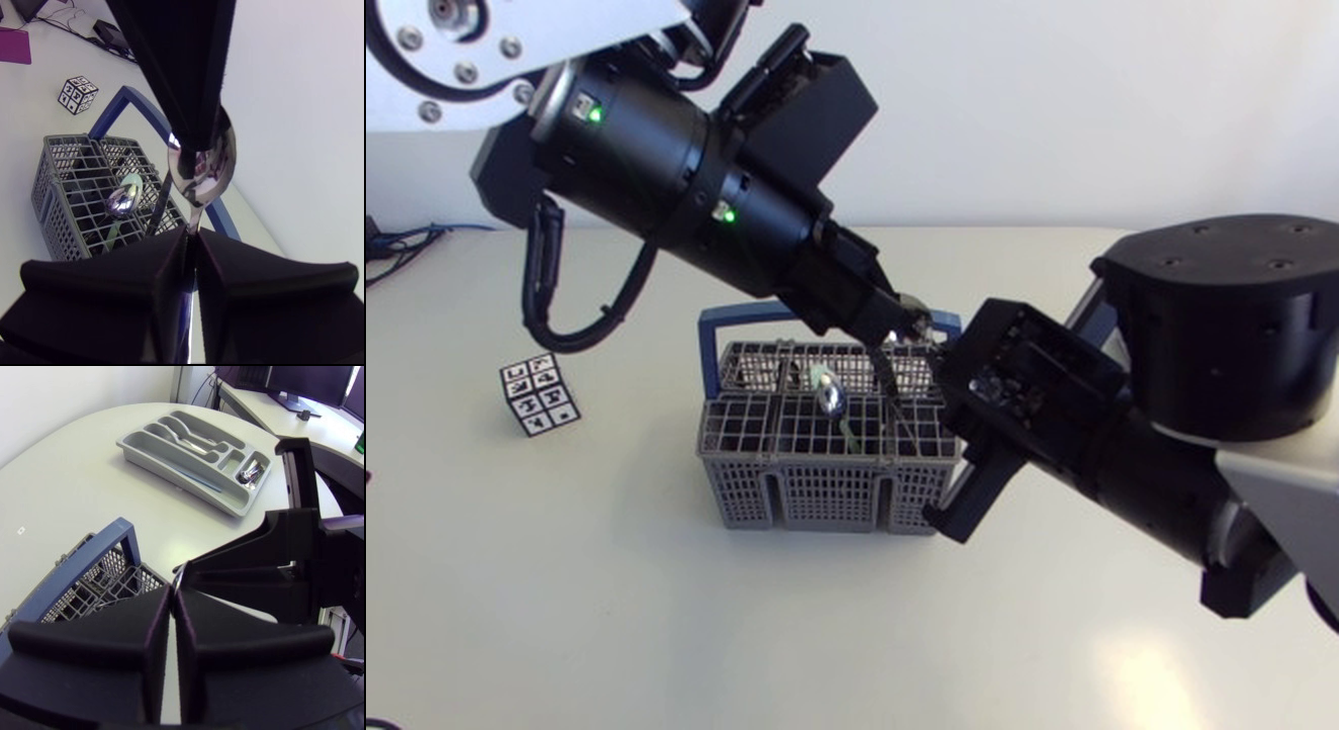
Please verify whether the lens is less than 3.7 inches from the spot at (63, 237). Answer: no
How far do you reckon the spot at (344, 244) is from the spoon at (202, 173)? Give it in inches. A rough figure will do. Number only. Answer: 29
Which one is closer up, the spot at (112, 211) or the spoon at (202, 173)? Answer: spoon at (202, 173)
